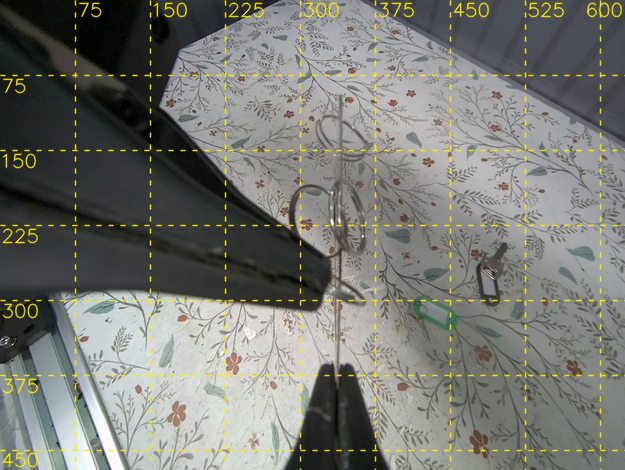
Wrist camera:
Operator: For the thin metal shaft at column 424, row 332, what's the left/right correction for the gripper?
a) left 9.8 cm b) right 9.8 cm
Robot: b
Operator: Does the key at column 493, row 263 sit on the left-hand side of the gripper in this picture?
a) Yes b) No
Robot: b
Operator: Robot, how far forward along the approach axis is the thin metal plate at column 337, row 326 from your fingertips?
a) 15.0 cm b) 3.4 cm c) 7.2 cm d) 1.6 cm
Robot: a
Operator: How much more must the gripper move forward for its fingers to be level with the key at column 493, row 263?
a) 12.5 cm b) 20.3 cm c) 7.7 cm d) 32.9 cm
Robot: b
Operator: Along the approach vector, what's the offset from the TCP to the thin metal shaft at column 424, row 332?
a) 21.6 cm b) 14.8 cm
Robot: b
